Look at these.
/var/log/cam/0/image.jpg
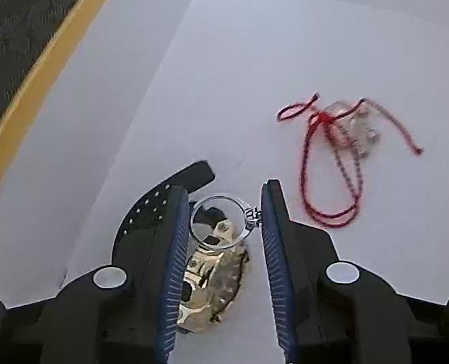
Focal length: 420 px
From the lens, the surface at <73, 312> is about 0.073 m away.
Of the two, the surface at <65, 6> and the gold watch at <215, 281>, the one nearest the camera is the gold watch at <215, 281>.
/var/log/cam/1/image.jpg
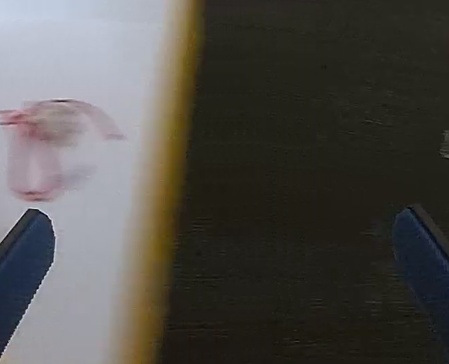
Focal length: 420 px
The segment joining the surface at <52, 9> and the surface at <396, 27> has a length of 0.344 m.
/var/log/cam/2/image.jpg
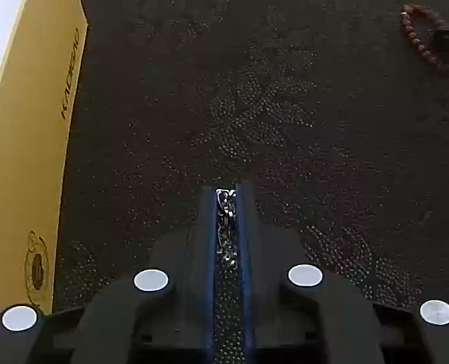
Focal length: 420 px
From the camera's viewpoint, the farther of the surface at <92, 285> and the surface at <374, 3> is the surface at <374, 3>.
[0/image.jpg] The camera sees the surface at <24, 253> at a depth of 0.178 m.
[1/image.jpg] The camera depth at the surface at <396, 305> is 0.266 m.
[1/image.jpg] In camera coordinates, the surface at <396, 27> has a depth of 0.384 m.
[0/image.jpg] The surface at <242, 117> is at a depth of 0.265 m.
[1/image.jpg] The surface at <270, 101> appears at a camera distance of 0.337 m.
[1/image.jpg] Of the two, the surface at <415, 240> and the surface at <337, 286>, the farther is the surface at <337, 286>.
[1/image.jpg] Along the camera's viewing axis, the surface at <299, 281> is 0.274 m out.
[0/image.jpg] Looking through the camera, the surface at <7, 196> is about 0.156 m away.
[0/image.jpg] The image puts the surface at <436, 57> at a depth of 0.278 m.
